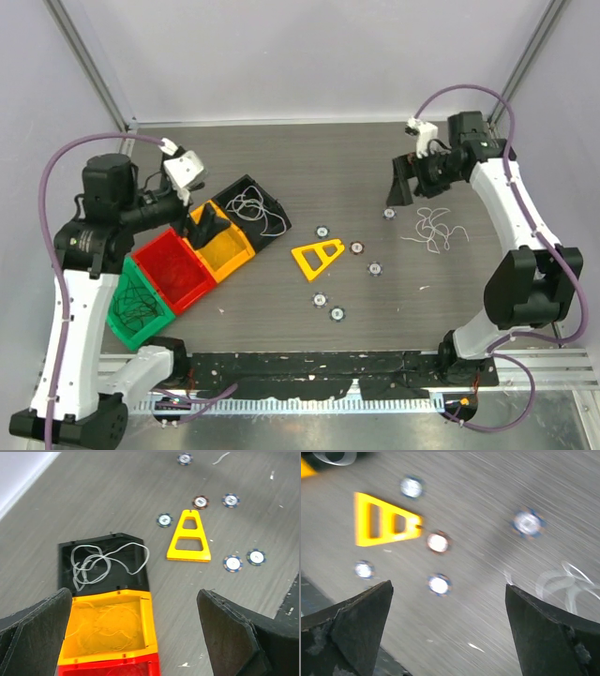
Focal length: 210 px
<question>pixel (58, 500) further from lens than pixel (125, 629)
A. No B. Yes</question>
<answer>B</answer>
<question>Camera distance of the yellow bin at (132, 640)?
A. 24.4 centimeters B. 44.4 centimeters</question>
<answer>B</answer>
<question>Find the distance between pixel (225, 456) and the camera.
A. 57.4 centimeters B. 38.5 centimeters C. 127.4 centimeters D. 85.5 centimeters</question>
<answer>A</answer>
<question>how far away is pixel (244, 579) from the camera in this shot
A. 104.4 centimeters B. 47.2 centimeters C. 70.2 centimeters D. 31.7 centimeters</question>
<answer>B</answer>
